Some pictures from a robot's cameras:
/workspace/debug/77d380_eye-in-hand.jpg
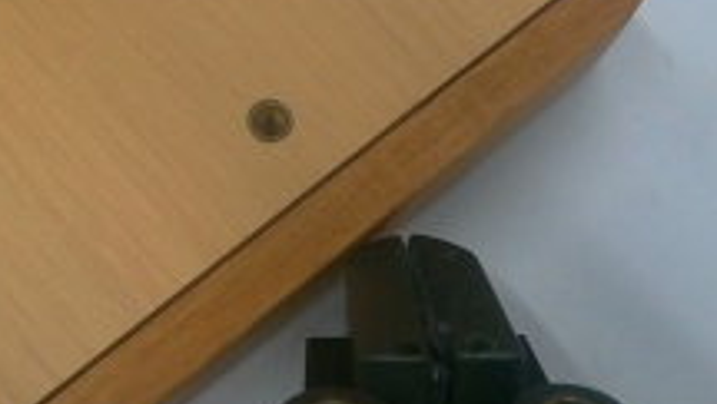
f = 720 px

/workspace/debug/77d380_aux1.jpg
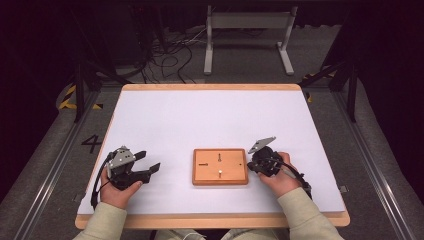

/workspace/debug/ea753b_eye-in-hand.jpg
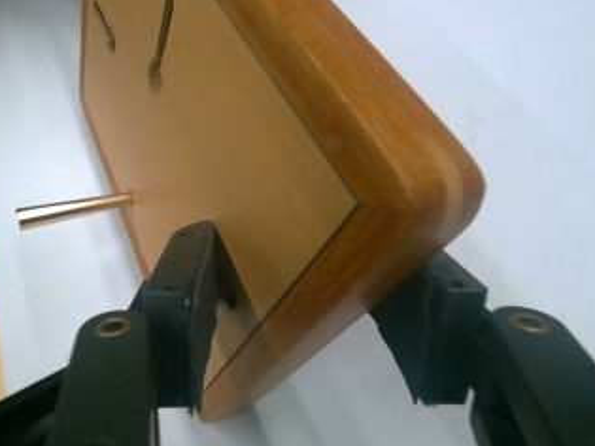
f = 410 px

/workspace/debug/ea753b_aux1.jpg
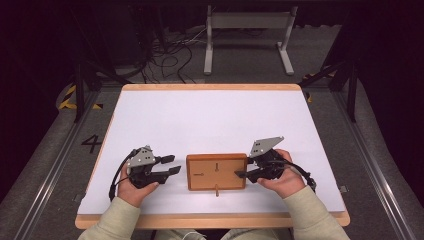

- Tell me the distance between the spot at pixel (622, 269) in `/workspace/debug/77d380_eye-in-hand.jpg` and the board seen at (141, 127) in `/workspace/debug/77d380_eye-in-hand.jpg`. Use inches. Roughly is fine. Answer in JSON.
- {"answer_in": 3}
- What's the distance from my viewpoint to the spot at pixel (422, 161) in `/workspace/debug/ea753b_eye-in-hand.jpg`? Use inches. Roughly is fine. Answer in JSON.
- {"answer_in": 2}
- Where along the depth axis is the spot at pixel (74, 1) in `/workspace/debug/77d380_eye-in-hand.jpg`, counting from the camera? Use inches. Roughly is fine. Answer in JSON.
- {"answer_in": 4}
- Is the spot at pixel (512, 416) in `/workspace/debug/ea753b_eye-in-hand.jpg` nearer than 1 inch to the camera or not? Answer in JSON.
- {"answer": false}
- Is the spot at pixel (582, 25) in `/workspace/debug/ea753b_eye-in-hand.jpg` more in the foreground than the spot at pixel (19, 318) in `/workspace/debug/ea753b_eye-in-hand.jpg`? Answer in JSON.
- {"answer": false}
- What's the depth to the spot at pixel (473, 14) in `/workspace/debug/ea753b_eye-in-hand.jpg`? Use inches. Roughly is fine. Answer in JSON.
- {"answer_in": 10}
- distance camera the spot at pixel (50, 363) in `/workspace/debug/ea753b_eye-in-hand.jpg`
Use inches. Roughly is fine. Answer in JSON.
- {"answer_in": 6}
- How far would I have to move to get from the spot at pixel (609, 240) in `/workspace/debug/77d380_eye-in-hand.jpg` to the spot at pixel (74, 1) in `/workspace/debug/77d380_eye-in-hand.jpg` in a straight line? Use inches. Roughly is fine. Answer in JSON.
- {"answer_in": 3}
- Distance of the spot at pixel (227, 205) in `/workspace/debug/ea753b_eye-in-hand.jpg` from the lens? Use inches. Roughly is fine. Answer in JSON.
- {"answer_in": 3}
